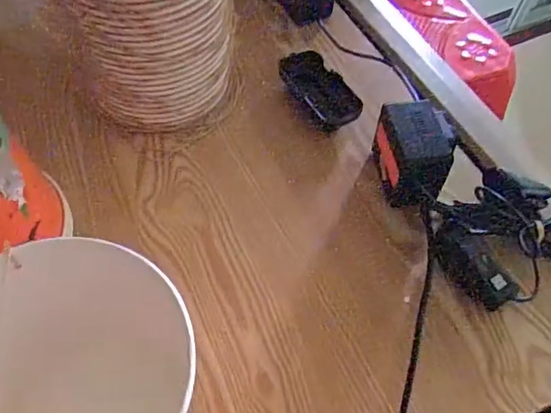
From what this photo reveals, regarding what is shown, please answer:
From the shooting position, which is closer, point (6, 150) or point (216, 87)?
point (6, 150)

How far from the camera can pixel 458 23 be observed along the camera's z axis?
3.286 feet

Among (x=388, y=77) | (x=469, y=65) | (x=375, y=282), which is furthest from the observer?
(x=469, y=65)

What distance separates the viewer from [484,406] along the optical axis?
420mm

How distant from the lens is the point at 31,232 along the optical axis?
0.42m

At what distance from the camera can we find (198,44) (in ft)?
1.67

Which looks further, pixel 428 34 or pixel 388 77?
pixel 428 34

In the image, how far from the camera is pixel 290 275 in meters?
0.48

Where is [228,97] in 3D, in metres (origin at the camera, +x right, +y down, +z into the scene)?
(-0.053, -0.123, 0.593)

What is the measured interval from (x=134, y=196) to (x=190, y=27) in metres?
0.17

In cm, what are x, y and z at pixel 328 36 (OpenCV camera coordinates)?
(6.5, -20.9, 65.2)

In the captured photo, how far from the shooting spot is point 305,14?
0.67 meters

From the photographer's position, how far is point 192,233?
498 mm

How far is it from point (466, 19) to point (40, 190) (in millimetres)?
852

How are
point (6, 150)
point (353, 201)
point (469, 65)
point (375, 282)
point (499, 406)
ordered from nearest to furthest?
point (6, 150) → point (499, 406) → point (375, 282) → point (353, 201) → point (469, 65)

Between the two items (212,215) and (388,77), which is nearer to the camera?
(212,215)

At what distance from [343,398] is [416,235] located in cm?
15.9

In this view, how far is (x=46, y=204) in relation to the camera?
471 mm

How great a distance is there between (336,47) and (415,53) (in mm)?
107

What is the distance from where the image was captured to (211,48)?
530mm

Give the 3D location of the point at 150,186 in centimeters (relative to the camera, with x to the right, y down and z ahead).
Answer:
(-12.6, -2.0, 52.6)

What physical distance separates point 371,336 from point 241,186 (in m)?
0.19

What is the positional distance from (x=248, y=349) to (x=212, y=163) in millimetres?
201
